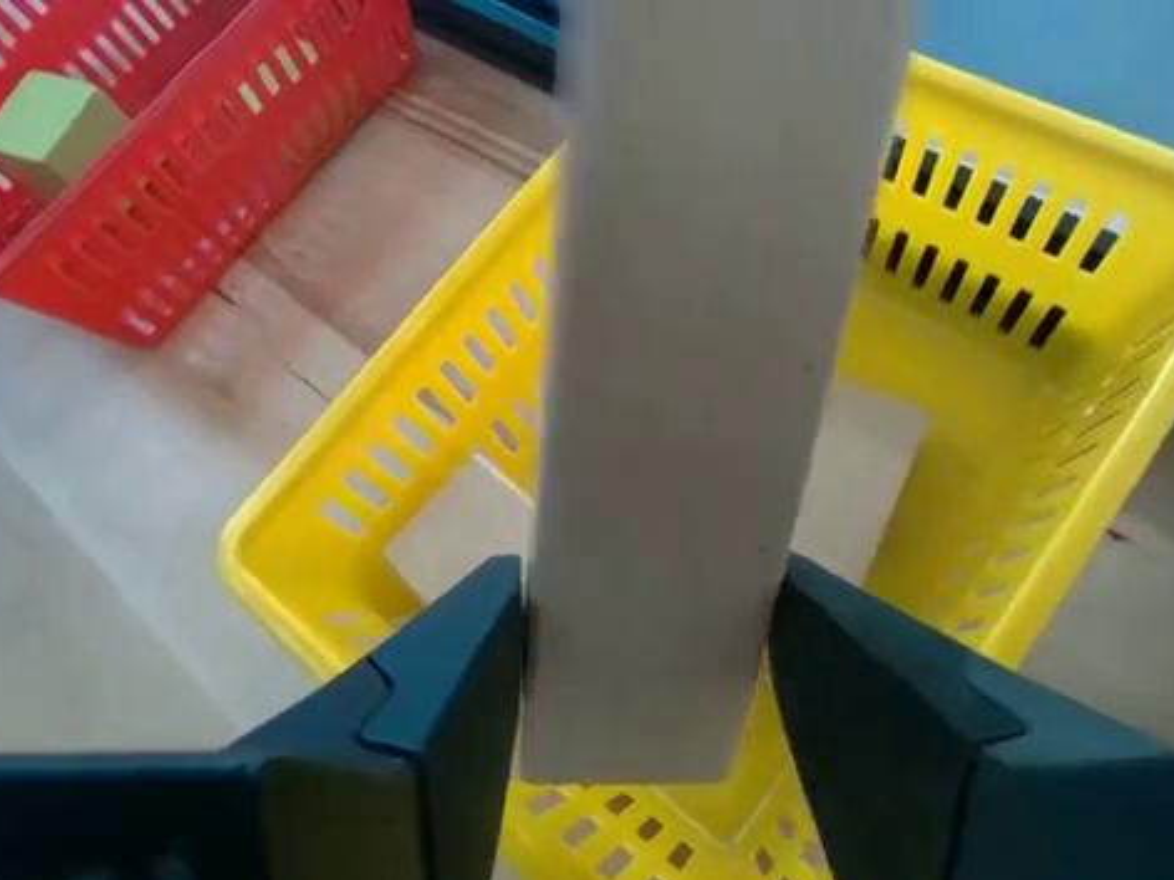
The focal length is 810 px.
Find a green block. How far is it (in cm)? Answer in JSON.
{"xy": [58, 123], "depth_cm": 22.9}
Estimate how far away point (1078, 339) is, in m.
0.167
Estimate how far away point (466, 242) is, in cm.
22.8
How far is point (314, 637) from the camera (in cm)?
12.8
